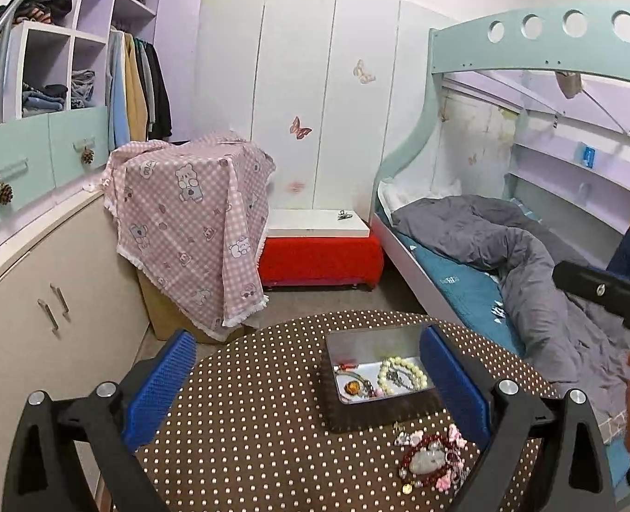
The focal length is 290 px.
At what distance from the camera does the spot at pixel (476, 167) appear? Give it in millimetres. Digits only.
1768
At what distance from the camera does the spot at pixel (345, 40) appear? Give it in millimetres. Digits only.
1290
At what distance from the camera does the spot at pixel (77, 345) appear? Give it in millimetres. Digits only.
588
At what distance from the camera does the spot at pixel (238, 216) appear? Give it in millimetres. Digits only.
915
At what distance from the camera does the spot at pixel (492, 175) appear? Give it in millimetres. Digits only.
1812
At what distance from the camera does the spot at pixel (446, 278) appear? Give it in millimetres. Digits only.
1099
